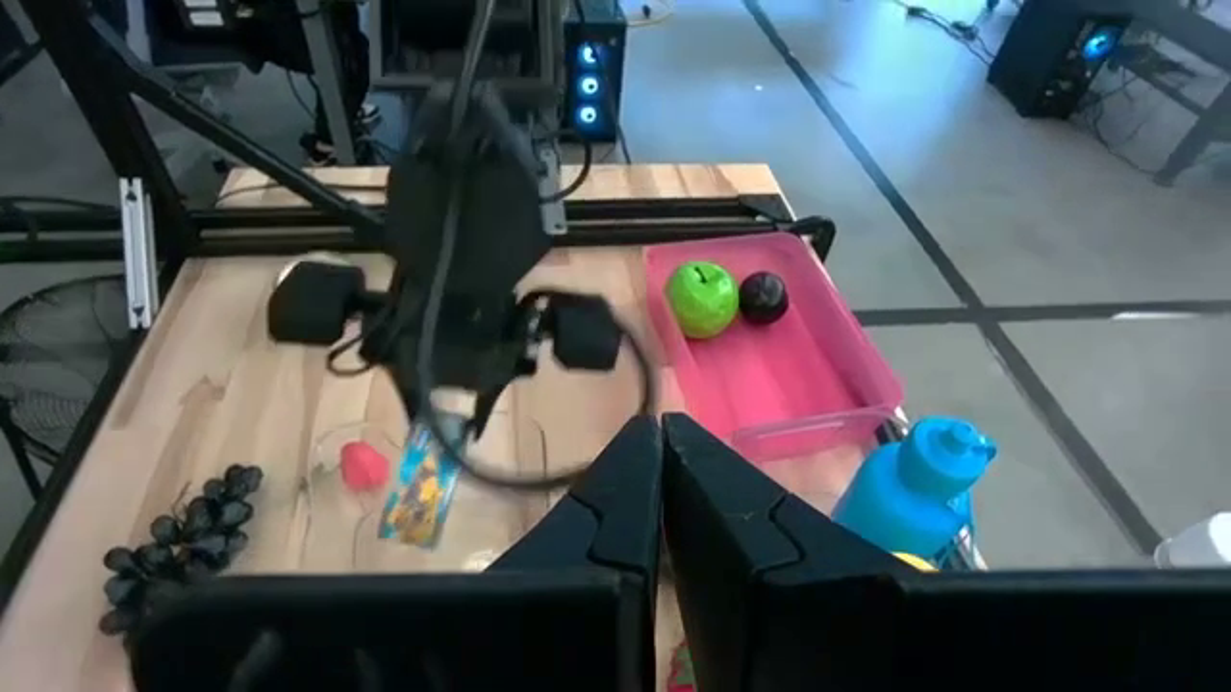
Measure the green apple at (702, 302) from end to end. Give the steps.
Physical size ≈ 7.8 cm
Edge pixels: (702, 262), (702, 337)
Size in pixels = 337 − 262 = 75 px
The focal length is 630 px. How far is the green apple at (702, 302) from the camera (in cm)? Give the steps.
Distance from the camera = focal length × physical size / size in pixels = 630 × 7.8 / 75 = 65.5 cm
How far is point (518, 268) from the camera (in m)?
0.253
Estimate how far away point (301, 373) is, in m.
0.619
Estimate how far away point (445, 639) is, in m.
0.034
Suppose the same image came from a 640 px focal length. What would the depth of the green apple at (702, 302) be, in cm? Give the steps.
Distance from the camera = focal length × physical size / size in pixels = 640 × 7.8 / 75 = 66.6 cm
